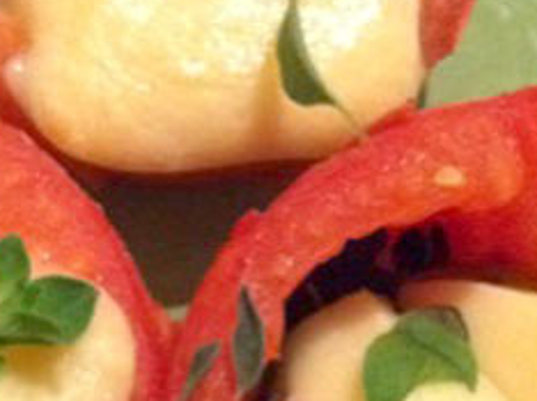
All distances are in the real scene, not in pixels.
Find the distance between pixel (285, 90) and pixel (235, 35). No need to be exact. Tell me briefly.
Looks like 1 cm.

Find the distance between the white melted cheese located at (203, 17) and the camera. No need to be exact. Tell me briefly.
26 cm.

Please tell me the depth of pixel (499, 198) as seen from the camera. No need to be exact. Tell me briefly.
Somewhere near 25 cm.

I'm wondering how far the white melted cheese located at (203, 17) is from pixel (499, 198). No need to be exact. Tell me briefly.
4 cm

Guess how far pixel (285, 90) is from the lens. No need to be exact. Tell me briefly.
I'd estimate 26 cm.

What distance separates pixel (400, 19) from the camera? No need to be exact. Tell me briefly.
26 cm or so.

